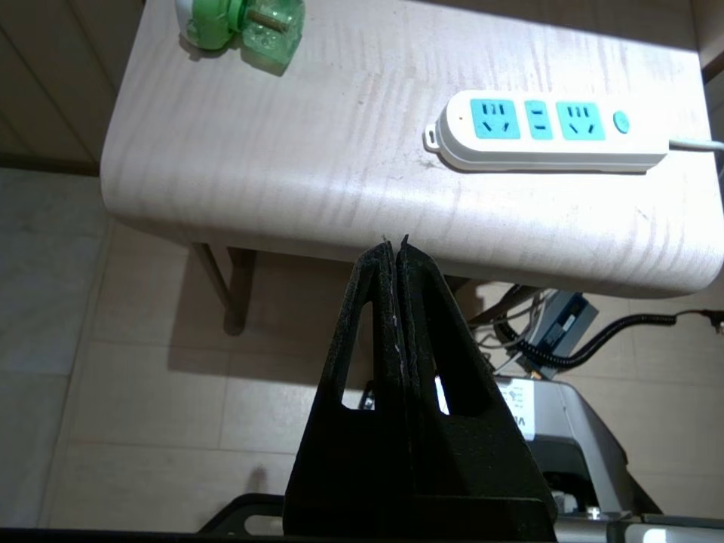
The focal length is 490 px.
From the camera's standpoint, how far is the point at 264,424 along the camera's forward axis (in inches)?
42.36

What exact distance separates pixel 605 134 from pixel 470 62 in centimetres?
12.0

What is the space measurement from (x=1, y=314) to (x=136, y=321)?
296mm

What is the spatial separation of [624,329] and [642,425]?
0.230 meters

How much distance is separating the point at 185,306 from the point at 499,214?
2.996 feet

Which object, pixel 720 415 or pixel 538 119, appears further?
pixel 720 415

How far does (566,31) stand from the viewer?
1.402 feet

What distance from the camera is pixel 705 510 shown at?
3.736 feet

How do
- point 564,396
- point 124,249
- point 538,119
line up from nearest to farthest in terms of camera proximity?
point 538,119 → point 564,396 → point 124,249

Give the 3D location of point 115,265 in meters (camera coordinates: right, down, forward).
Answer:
(-0.569, -0.012, 1.112)

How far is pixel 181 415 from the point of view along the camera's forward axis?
1.057 m

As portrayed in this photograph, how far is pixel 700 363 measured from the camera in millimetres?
1213

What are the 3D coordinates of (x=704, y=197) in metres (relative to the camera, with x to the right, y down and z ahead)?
(0.267, -0.058, 0.387)

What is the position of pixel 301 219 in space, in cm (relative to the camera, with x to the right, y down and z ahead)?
(-4.4, -3.7, 35.7)

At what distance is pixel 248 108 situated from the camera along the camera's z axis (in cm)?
36.6

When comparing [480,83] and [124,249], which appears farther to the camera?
[124,249]

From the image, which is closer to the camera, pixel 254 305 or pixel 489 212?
pixel 489 212

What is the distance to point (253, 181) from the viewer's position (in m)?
0.353

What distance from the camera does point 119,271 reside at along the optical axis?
3.645ft

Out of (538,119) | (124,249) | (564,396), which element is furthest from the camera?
(124,249)

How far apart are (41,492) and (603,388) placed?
1271 millimetres

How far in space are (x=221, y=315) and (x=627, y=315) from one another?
0.975m

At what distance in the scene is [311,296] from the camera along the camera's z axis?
1.154m
